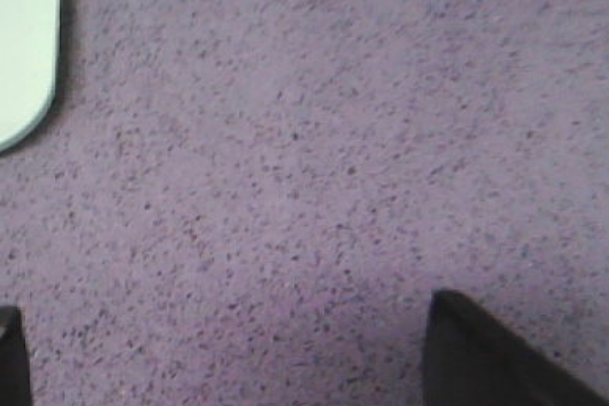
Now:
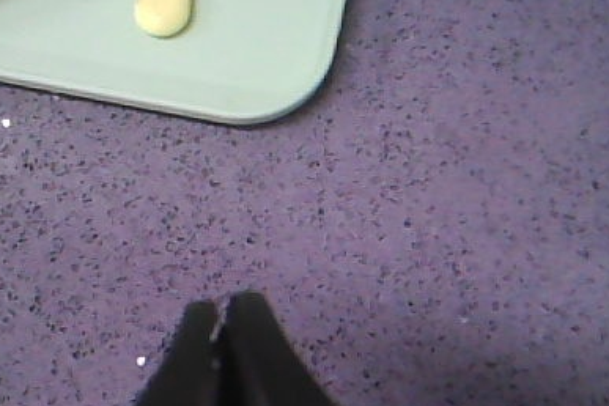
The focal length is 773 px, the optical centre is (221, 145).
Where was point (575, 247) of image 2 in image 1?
[285, 192]
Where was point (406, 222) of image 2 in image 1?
[146, 205]
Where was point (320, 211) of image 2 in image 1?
[70, 215]
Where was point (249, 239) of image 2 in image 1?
[10, 255]
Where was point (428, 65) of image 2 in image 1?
[145, 67]
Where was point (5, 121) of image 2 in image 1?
out of view
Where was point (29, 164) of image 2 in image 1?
out of view
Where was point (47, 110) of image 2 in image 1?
out of view
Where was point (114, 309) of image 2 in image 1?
out of view
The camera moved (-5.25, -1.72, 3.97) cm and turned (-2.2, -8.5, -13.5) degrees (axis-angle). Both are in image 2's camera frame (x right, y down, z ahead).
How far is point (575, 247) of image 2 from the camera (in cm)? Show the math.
Match in image 1: (285, 192)
Lens distortion: small
Corrected for the turn = (285, 192) rotated by (2.2, 8.5, 13.5) degrees = (392, 191)
Parallax in x = 392 - 575 = -183 px
Pixels from centre = 392 - 221 = 171 px
Depth = (focal length * move right - pixels from centre * move ahead) / parallax = (773 * (-5.25) - 171 * 3.97) / (-183) = (-4058.25 - 678.87) / (-183) = -4737.12 / (-183) = 25.9 cm
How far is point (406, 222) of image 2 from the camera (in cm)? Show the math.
Match in image 1: (146, 205)
Lens distortion: small
Corrected for the turn = (146, 205) rotated by (2.2, 8.5, 13.5) degrees = (252, 170)
Parallax in x = 252 - 406 = -154 px
Pixels from centre = 252 - 221 = 31 px
Depth = (focal length * move right - pixels from centre * move ahead) / parallax = (773 * (-5.25) - 31 * 3.97) / (-154) = (-4058.25 - 123.07) / (-154) = -4181.32 / (-154) = 27.2 cm
